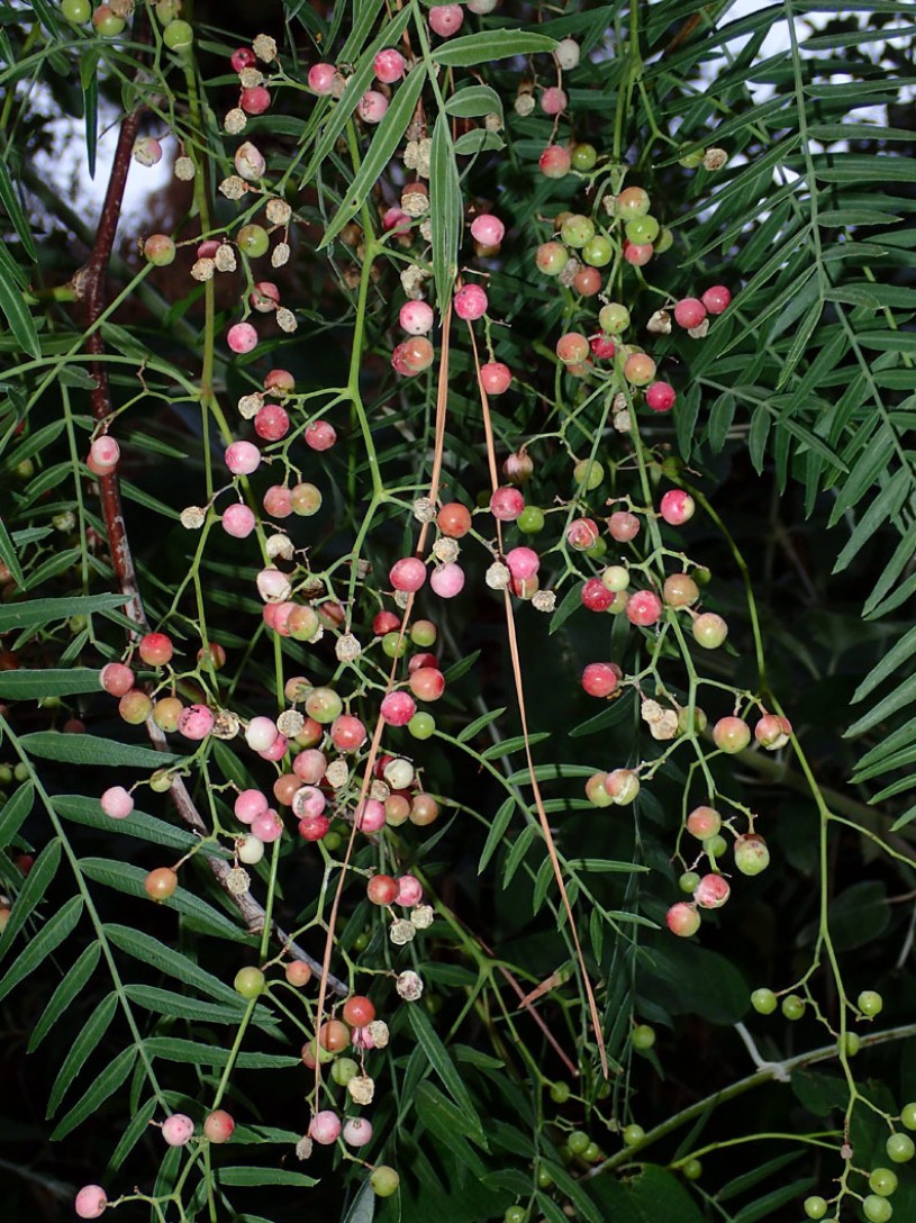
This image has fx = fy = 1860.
In this image, the depth of the thin brown stick at pixel <115, 516> is roughly 40 cm.
distance from the narrow green leaflet at pixel <444, 211> to the thin brown stick at pixel <115, 516> is roughly 12 cm
The range from the camera to the narrow green leaflet at pixel <444, 211> is 32 cm.
Measured point to point, pixel <404, 902> and pixel <576, 266> are 14 cm apart.
Measured from the camera, pixel <565, 44> is 43 cm away.
The depth of pixel <404, 902> is 39 cm.
From the lens, pixel <576, 266> is about 40 cm away.
